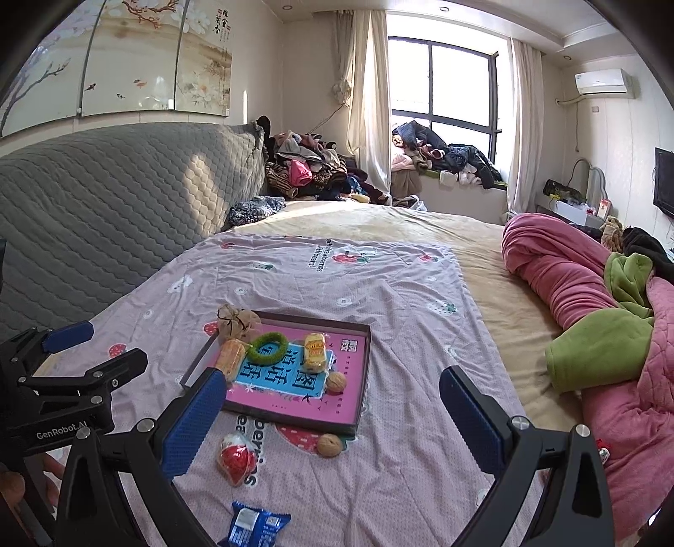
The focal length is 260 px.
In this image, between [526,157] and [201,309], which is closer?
[201,309]

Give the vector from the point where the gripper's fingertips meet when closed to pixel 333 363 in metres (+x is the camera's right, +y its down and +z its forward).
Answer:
(-0.003, 0.090, 0.329)

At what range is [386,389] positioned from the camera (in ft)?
1.337

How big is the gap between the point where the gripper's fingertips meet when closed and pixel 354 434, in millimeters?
267

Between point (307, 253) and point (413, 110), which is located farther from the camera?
point (413, 110)

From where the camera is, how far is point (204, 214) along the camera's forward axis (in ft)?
3.546

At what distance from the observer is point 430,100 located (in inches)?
96.19

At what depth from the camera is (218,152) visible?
1.147m

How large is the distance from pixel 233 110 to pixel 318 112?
1057mm

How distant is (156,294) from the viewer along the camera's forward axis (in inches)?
24.37

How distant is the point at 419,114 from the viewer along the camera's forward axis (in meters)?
2.579

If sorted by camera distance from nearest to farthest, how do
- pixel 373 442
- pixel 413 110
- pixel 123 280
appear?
pixel 373 442, pixel 123 280, pixel 413 110

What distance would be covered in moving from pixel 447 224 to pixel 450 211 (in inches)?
58.40

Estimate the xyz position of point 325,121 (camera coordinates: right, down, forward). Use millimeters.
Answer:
(-95, -1760, 2213)

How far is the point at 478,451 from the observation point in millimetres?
70

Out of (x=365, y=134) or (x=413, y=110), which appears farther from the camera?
(x=413, y=110)

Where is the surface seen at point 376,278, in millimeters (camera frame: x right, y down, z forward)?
(115, -43, 704)

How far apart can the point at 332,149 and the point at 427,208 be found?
118.7 centimetres

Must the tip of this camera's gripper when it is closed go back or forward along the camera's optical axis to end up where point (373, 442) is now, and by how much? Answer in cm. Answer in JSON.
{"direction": "forward", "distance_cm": 19.3}

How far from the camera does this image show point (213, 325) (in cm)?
54.4

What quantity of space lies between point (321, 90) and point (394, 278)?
99.00 inches

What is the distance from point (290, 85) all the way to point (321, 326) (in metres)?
2.836

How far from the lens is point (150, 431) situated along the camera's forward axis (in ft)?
0.197

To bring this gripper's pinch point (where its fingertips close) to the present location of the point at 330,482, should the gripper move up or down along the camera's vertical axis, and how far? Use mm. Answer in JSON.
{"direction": "down", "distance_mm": 203}

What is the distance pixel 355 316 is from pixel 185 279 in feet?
1.737

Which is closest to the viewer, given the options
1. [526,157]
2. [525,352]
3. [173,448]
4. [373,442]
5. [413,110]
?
[173,448]

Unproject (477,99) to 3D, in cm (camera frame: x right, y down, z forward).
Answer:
(186.4, -255.9, 226.7)
